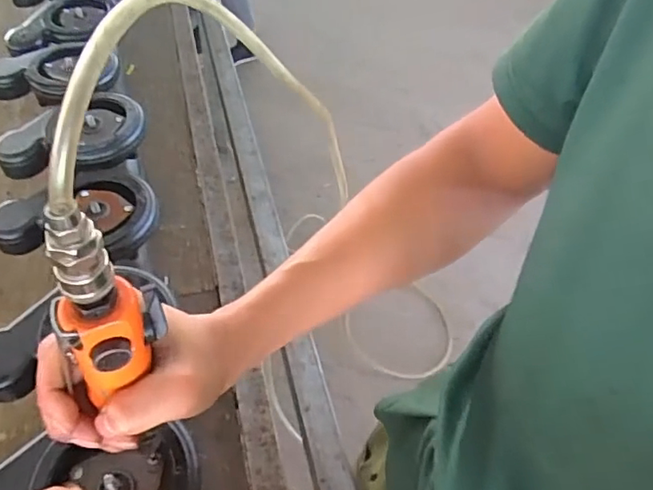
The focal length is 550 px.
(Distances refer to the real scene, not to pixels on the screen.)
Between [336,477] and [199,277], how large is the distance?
296 mm

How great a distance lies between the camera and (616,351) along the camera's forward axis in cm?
26.4

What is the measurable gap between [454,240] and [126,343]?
0.808ft

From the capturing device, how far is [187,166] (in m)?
0.866

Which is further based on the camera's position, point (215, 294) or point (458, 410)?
point (215, 294)

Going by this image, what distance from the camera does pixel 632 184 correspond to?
0.255 m

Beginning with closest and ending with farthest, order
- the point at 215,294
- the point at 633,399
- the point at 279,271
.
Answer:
1. the point at 633,399
2. the point at 279,271
3. the point at 215,294

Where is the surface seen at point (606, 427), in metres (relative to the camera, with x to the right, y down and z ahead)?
(0.122, 0.079, 0.268)

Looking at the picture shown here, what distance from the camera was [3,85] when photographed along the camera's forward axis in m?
0.672

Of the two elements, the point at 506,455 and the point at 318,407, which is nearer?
the point at 506,455

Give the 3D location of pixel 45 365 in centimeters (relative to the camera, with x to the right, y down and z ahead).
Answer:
(-14.9, 6.2, 28.2)

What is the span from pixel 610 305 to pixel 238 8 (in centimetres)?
213.3

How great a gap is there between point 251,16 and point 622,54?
218.3cm

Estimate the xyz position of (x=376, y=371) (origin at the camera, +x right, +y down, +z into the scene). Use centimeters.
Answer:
(12.6, 33.5, 155.4)

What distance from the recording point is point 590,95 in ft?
0.970

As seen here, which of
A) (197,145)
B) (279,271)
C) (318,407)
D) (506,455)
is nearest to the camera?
(506,455)

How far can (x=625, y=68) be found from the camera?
0.891ft

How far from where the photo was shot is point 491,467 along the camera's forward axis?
34.2 centimetres

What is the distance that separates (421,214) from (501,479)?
0.169 metres

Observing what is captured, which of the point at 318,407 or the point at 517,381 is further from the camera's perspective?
the point at 318,407

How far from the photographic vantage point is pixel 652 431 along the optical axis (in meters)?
0.249

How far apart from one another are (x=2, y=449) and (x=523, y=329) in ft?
1.779

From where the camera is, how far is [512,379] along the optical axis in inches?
13.16
